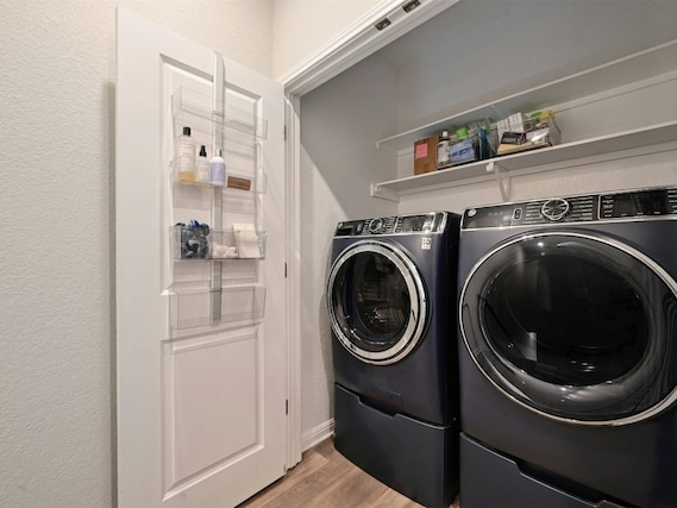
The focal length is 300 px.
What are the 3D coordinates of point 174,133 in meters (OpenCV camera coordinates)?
(-0.66, -0.48, 1.19)

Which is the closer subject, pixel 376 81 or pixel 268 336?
pixel 268 336

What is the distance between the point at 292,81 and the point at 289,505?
2050mm

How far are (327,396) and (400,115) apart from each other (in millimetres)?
2220

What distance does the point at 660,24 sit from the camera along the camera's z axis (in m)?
1.49

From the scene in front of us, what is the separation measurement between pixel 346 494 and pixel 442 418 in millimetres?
618

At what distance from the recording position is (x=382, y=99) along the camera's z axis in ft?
7.72

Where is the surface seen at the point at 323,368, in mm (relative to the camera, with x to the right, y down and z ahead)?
(-99, 719, 1885)

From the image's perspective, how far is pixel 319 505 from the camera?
1396mm

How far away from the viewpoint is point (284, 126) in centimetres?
158

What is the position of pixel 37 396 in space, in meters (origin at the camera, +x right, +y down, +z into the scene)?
(-1.02, 0.48, 1.00)

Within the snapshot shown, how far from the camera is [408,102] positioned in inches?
96.0

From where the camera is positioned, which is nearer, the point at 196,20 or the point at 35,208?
the point at 35,208

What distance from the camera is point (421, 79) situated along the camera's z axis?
235 centimetres

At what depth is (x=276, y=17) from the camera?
160cm

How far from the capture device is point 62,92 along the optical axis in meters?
1.05

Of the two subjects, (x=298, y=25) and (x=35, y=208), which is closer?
(x=35, y=208)

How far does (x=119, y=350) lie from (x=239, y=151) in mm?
928

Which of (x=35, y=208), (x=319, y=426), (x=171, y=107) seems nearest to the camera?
(x=35, y=208)

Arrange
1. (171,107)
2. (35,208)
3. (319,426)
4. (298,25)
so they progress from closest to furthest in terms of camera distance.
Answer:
(35,208)
(171,107)
(298,25)
(319,426)

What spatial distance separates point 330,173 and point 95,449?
1.73m

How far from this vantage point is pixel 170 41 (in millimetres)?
1175

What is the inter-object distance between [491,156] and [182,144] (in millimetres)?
1722
